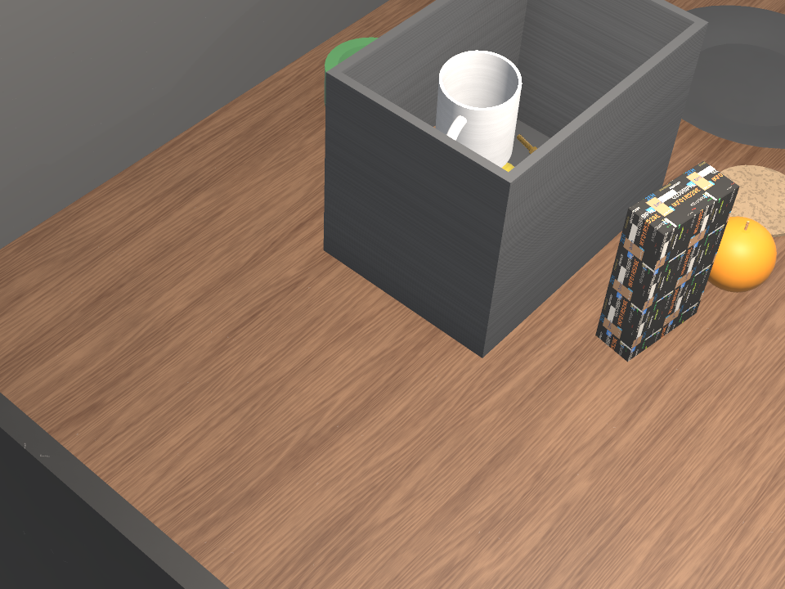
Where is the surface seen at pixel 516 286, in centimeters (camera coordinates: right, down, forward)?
(11.1, -0.7, 115.5)

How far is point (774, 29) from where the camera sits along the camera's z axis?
5.022ft

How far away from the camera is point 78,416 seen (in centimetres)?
111.8

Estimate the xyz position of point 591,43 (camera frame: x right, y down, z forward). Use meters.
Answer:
(0.198, -0.249, 1.279)

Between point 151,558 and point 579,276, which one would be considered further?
point 579,276

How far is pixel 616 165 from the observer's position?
3.909 feet

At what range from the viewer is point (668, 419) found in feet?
3.769

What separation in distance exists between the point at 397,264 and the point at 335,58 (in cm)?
31.1

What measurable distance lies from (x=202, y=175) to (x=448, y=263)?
32.7cm

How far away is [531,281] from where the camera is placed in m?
1.179

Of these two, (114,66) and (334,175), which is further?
(114,66)

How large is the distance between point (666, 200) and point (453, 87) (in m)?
0.225

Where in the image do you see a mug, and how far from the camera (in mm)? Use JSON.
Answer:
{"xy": [480, 90], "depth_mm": 1192}

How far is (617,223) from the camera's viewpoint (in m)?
1.285

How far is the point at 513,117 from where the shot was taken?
114.3cm

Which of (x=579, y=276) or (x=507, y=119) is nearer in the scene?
(x=507, y=119)

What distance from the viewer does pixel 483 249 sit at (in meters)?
1.093

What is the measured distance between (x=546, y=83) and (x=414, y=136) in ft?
1.072
